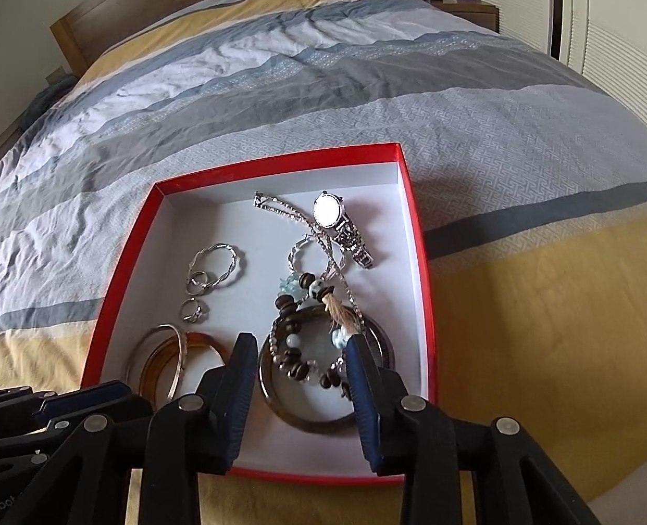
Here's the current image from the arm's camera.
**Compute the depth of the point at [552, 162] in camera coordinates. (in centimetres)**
~21.4 centimetres.

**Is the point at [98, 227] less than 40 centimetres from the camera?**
Yep.

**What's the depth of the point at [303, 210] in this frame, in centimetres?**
~23.8 centimetres.

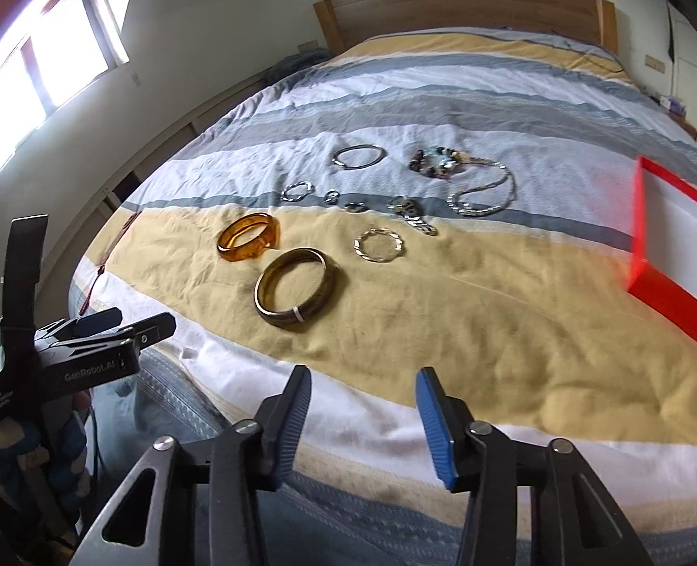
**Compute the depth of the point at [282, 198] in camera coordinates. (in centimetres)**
~34.5 centimetres.

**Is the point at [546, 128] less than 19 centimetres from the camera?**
Nope.

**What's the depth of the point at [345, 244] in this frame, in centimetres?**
~24.6 centimetres.

